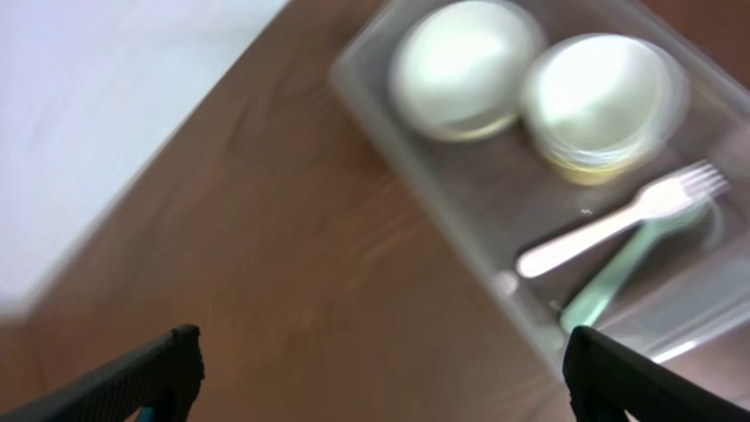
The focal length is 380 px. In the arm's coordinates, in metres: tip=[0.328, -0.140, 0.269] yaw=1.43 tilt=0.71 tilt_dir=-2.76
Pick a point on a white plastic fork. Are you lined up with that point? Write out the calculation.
White plastic fork: at (683, 189)
Where the gripper would land if it went straight down: (497, 290)
Error right in the picture ≈ 0.146 m
Error up in the picture ≈ 0.081 m
Picture right, in the arm's axes = (cos(yaw), sin(yaw)) = (cos(1.43), sin(1.43)) = (0.140, 0.990)
Picture up, in the arm's axes = (-sin(yaw), cos(yaw)) = (-0.990, 0.140)
Move = error right × picture right + error up × picture up = 0.146 × (0.140, 0.990) + 0.081 × (-0.990, 0.140) = (-0.060, 0.156) m
Target = tip + move = (0.328, -0.140) + (-0.060, 0.156) = (0.268, 0.016) m
Length of the move = √((-0.060)² + 0.156²) = 0.167 m
Lined up (within 0.02 m)? 0.167 ≥ 0.02, so no
